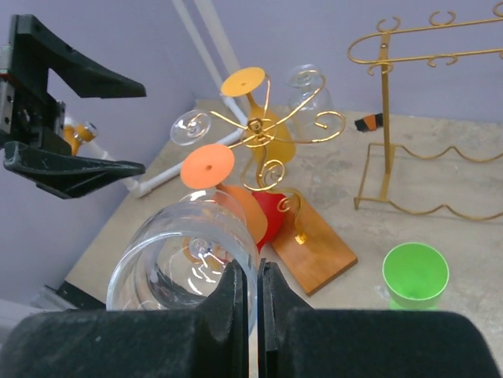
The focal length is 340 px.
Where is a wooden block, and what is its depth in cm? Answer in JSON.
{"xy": [318, 259], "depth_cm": 67.3}
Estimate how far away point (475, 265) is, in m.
0.592
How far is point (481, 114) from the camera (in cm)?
74.8
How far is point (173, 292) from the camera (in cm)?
15.7
